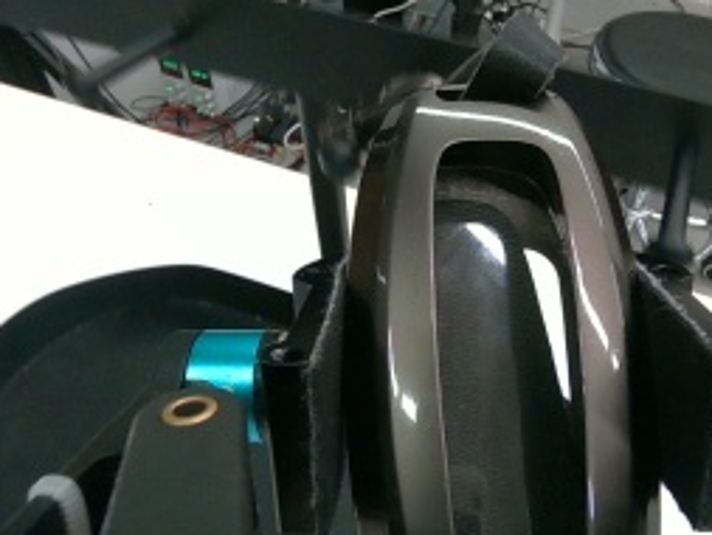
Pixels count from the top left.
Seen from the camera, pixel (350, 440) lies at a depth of 3.5 inches.
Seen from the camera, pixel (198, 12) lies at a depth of 6.6 inches.
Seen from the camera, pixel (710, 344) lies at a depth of 2.7 inches.
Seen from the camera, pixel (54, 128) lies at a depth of 18.9 inches.
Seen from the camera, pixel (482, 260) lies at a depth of 3.6 inches.
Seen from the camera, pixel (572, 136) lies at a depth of 3.8 inches.
